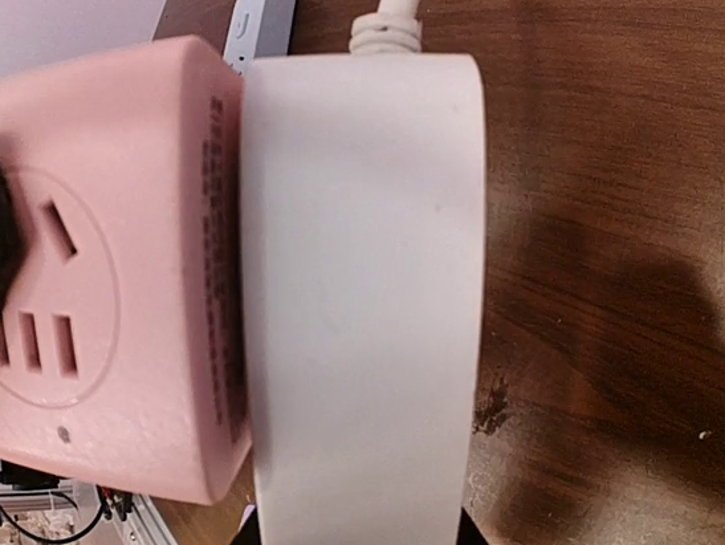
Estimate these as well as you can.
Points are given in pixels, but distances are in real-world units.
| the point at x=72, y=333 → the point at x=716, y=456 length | 15.7 centimeters. |
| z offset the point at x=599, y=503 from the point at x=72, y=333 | 7.6 centimeters. |
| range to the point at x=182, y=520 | 31.6 centimeters. |
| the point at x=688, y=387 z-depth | 10.8 centimeters. |
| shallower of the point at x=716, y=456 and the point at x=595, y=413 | The point at x=716, y=456. |
